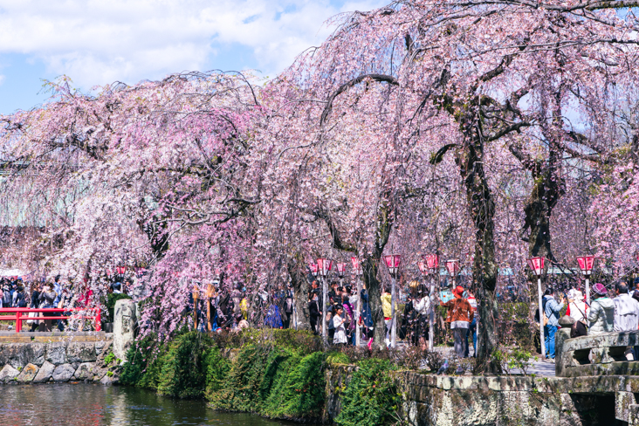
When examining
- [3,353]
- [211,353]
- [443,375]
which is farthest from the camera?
[3,353]

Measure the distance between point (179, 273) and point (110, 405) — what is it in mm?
4031

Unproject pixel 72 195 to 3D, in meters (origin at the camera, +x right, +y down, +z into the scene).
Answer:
(-7.01, -0.51, 24.26)

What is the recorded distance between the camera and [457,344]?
1705 cm

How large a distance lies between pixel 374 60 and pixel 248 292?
6607mm

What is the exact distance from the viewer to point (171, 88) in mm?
22866

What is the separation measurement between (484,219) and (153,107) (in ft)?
34.8

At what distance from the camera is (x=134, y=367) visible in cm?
2579

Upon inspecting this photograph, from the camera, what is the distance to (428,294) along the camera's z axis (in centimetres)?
1979

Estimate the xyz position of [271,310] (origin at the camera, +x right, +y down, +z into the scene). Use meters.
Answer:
(-1.06, 2.12, 18.92)

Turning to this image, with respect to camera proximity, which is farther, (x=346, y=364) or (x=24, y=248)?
(x=24, y=248)

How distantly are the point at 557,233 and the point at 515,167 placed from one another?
166 inches

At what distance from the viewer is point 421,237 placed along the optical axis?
17.1 metres

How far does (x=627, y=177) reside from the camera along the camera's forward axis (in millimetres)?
16546

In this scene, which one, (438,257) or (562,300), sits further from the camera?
(562,300)

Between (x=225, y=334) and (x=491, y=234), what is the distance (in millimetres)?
9246

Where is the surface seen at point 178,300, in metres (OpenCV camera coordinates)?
(-3.58, 2.23, 21.88)

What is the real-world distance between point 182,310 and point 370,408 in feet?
27.7

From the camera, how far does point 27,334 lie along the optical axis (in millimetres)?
27013

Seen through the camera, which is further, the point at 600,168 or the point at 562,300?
the point at 562,300

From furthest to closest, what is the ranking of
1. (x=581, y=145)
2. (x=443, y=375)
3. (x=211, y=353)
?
(x=211, y=353) → (x=581, y=145) → (x=443, y=375)

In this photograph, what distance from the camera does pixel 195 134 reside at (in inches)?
792

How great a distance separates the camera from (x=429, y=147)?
1636 centimetres
